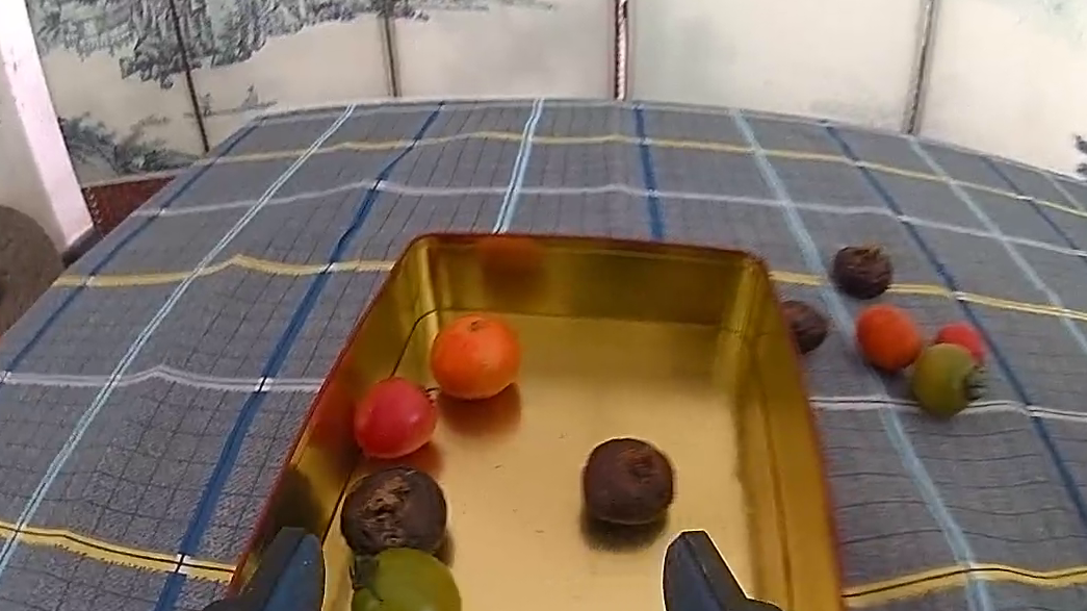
With respect to the dark wrinkled fruit @ (395, 511), does the green fruit @ (408, 605) appear down or up in the frame? -> Down.
Which vertical direction in the frame gets the green fruit @ (408, 605) over to the red fruit @ (395, 417)? -> Up.
Imagine someone sliding the gold tin @ (768, 396) over to the red fruit @ (395, 417). Right or left, in the image? -> Left.
Is the dark wrinkled fruit @ (395, 511) down or up from the orange fruit @ (475, 355) as it appears in the image? -> Down.
Does the gold tin @ (768, 396) appear to the left or to the right of the orange fruit @ (475, 355) in the frame? -> Right.
camera frame: the location of the green fruit @ (408, 605) relative to the gold tin @ (768, 396), as left/right, up/down, forward/back distances? (in metres) -> 0.15 meters left, 0.06 meters down, 0.08 meters back.
Someone wants to drag the gold tin @ (768, 396) to the dark wrinkled fruit @ (395, 511). Do they drag it right or left in the picture? -> Left.
Does the orange fruit @ (475, 355) span less than 0.02 meters in width? (yes/no) -> No.
